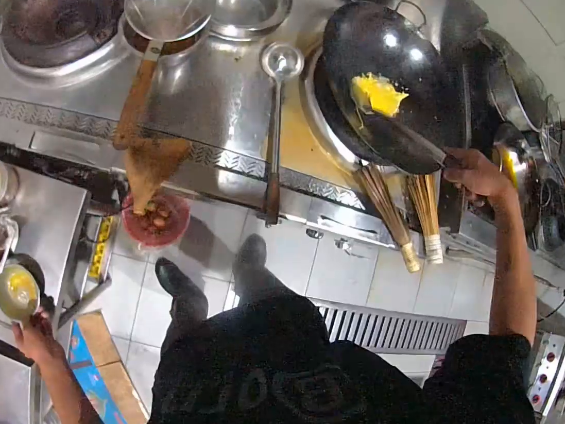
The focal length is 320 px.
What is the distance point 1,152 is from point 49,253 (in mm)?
364

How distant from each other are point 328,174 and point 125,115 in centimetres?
51.4

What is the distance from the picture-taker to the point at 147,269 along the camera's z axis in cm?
129.0

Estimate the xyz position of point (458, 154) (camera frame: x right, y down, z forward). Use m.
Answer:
(0.313, -0.099, 0.490)

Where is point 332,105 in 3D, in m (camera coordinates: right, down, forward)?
(0.139, -0.275, 0.795)

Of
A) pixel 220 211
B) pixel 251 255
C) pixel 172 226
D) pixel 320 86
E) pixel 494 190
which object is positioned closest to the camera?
pixel 494 190

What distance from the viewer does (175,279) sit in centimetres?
128.1

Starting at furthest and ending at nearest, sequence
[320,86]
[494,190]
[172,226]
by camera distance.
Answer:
1. [172,226]
2. [320,86]
3. [494,190]

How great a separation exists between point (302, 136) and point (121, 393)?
1.328 m

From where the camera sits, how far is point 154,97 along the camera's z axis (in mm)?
743

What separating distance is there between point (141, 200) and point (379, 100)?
2.174 ft

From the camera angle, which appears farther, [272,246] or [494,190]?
[272,246]

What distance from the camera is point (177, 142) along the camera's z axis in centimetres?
64.7

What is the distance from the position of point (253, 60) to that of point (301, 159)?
287mm

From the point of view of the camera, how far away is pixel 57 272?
50.7cm

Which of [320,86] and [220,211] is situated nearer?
[320,86]

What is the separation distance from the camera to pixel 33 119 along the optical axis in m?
0.568

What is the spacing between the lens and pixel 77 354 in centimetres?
109.1

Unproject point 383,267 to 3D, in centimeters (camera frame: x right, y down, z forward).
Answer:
(56.0, 29.6, 166.6)

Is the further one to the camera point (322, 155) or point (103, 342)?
point (103, 342)

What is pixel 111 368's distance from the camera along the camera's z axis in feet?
3.837

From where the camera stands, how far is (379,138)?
2.416ft

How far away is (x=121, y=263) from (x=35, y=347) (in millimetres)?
899
